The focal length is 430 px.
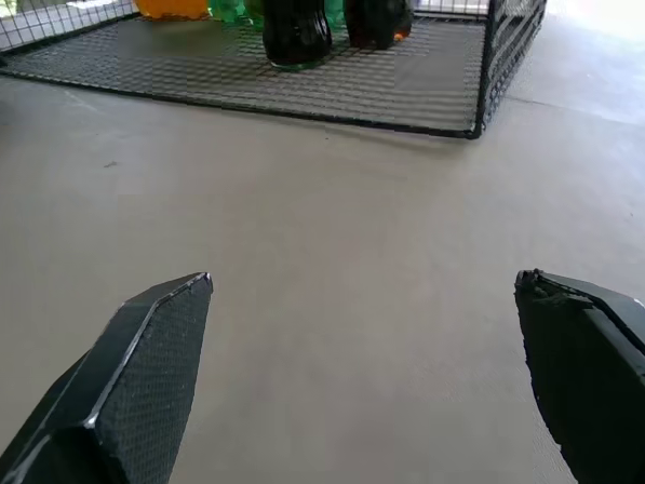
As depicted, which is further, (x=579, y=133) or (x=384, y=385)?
(x=579, y=133)

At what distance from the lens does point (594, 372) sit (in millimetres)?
70

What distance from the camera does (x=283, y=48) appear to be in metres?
0.334

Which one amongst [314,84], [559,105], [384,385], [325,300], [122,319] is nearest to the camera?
[122,319]

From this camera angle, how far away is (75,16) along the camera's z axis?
1.704 feet

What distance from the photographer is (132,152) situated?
9.95 inches

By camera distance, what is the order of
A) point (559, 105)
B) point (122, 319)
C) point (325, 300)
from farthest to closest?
point (559, 105)
point (325, 300)
point (122, 319)

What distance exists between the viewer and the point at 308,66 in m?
0.340

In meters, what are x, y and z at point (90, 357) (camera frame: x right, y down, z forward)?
(-0.035, 0.017, 0.064)

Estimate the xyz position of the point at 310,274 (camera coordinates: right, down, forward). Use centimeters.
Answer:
(-0.4, 1.2, 16.0)

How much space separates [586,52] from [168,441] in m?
0.376

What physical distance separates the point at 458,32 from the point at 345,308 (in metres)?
0.336

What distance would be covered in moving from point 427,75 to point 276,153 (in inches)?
5.66

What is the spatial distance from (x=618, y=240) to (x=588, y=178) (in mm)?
43

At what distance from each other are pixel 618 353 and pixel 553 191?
14.0 cm

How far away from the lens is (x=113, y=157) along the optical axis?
0.251 meters

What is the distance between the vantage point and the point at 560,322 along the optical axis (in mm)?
80

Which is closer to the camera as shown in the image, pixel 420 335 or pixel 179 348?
pixel 179 348

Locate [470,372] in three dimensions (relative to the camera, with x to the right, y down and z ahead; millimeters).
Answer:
(43, 37, 122)

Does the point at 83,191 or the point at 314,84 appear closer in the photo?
the point at 83,191

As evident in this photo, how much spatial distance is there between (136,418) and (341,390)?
0.228ft

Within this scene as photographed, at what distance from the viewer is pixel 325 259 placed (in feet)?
0.545

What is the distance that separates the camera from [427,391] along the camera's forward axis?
0.119 metres
